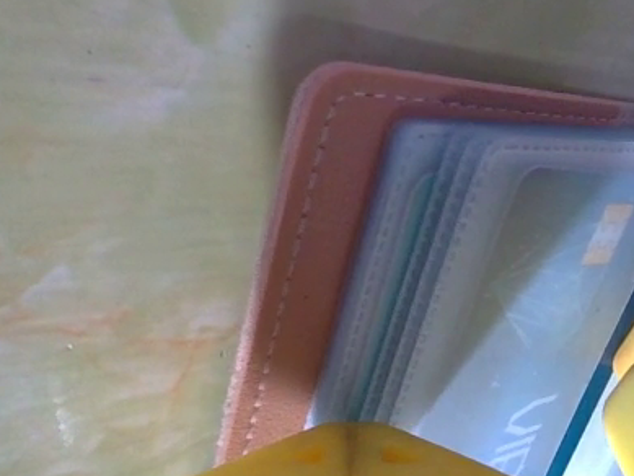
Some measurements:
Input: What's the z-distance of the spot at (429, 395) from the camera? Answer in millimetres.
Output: The spot at (429, 395) sits about 98 millimetres away.
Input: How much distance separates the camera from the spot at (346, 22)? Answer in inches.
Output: Maybe 2.9 inches.
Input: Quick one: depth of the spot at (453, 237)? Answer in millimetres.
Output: Roughly 84 millimetres from the viewpoint.
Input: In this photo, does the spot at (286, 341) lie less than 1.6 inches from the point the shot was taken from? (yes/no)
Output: no
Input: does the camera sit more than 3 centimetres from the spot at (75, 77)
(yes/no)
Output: yes
